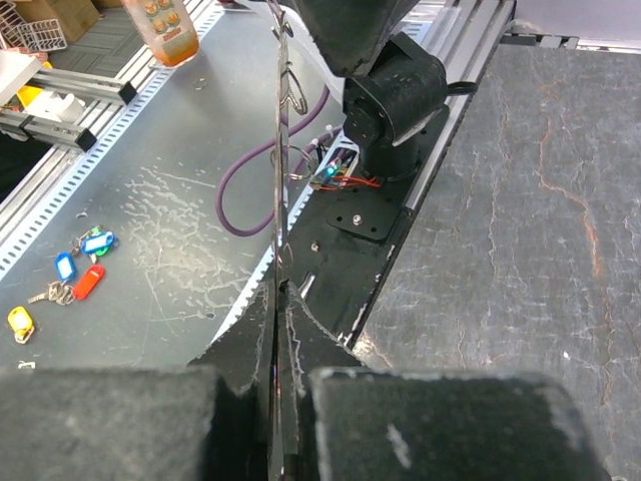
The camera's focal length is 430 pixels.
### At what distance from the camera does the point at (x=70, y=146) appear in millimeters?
652 mm

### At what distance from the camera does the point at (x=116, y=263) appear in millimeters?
516 mm

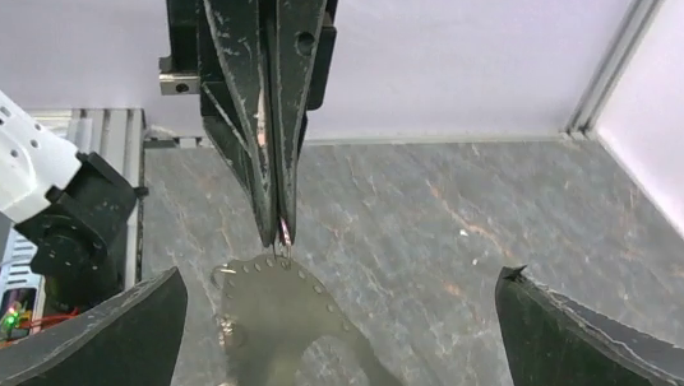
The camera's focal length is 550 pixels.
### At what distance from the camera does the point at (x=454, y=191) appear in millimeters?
743 mm

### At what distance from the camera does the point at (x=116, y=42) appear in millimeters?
704 mm

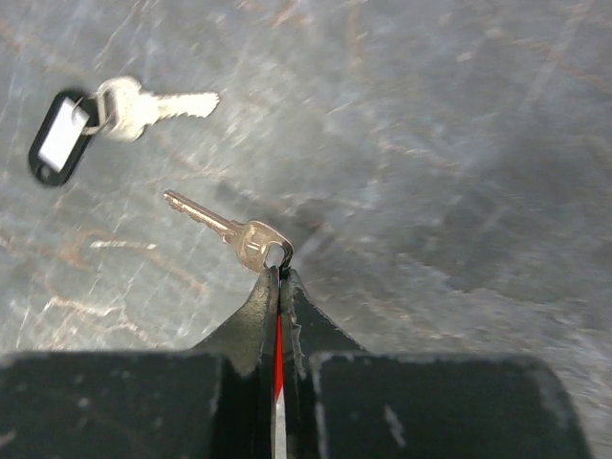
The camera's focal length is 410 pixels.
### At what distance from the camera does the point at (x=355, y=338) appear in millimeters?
173 mm

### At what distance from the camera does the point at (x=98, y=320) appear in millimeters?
194 mm

